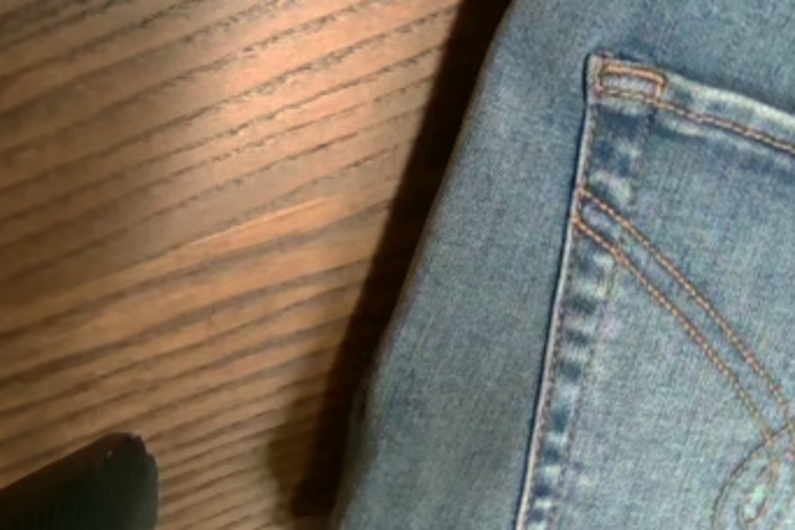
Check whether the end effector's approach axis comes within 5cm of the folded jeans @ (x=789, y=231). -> no
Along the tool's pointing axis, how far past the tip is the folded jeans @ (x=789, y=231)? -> 0.081m or so.
